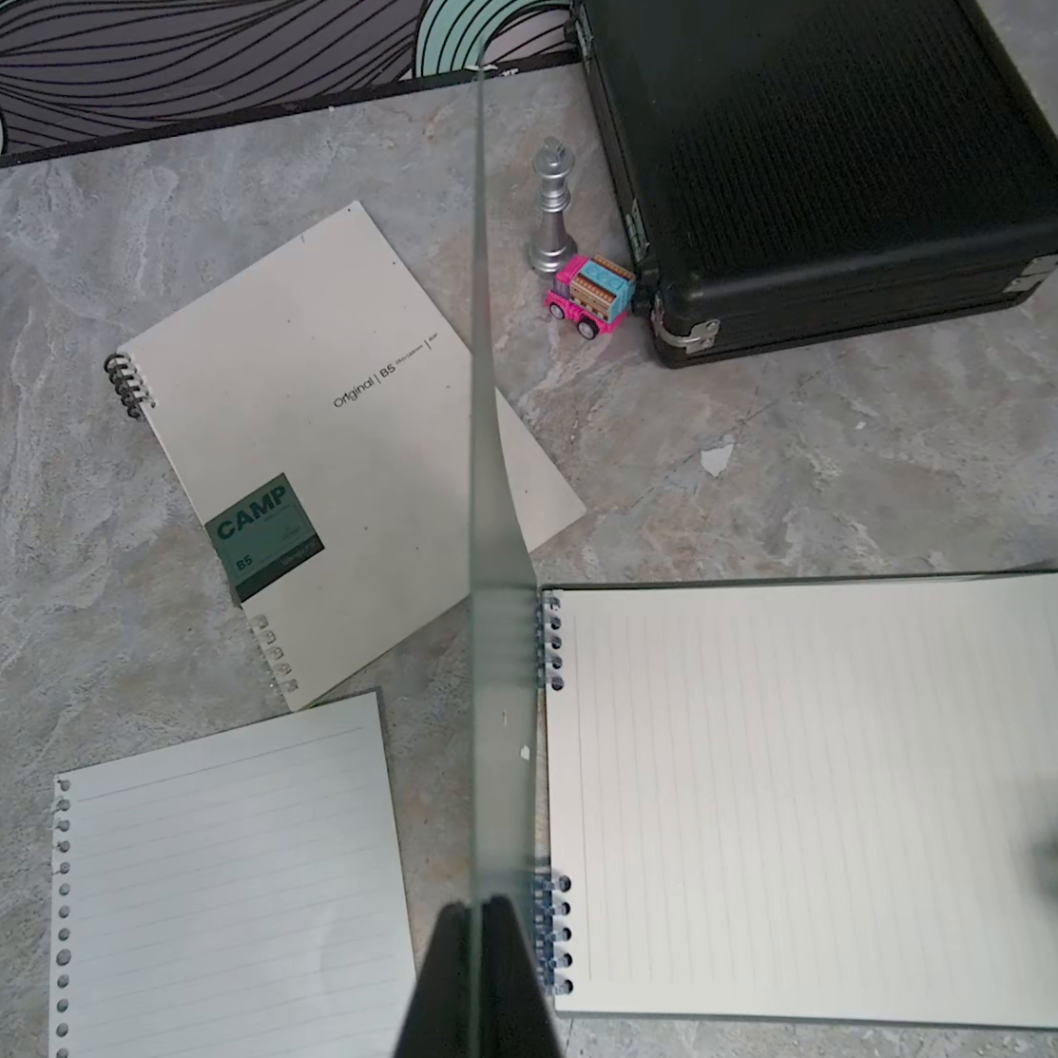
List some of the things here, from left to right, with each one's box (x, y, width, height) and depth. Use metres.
- beige spiral notebook: [110, 202, 475, 507], 0.391 m
- silver chess piece: [529, 138, 48, 136], 0.390 m
- pink toy car: [546, 255, 89, 84], 0.363 m

